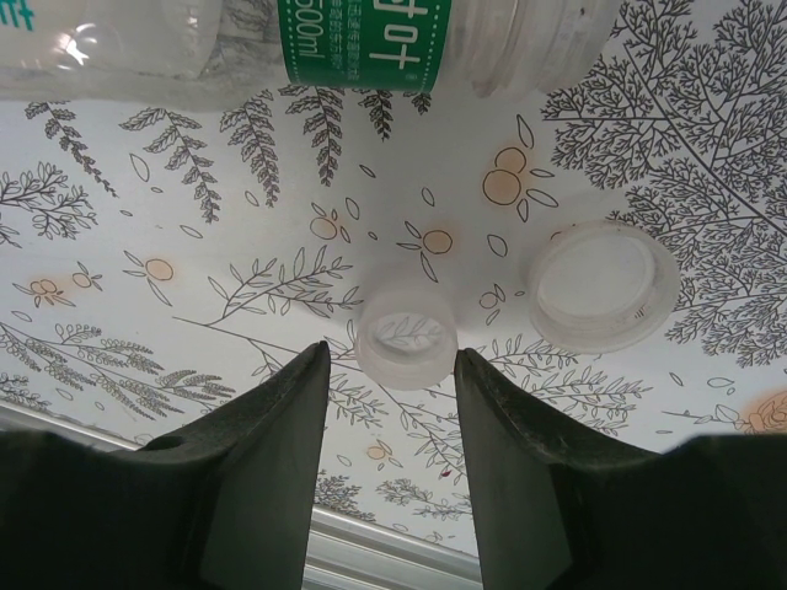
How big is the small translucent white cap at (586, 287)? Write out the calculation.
True span ~ 4.3 cm
Edge pixels: (529, 287), (679, 287)
Span in the image = 679 - 529 = 150 px
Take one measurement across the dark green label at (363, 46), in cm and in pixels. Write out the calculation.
True span ~ 2.7 cm
Edge pixels: (283, 46), (443, 46)
Span in the image = 443 - 283 = 160 px
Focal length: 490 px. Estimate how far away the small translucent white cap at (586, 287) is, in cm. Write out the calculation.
Depth = focal length * true span / span in the image = 490 * 4.3 / 150 = 14.0 cm
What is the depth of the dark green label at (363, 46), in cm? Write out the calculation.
Depth = focal length * true span / span in the image = 490 * 2.7 / 160 = 8.3 cm
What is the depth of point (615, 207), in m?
0.136
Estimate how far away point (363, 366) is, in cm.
16.4
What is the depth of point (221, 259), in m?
0.151
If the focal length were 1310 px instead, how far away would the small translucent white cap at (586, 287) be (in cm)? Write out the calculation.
Depth = focal length * true span / span in the image = 1310 * 4.3 / 150 = 37.6 cm
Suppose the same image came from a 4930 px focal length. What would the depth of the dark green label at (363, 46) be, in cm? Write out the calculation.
Depth = focal length * true span / span in the image = 4930 * 2.7 / 160 = 83.2 cm
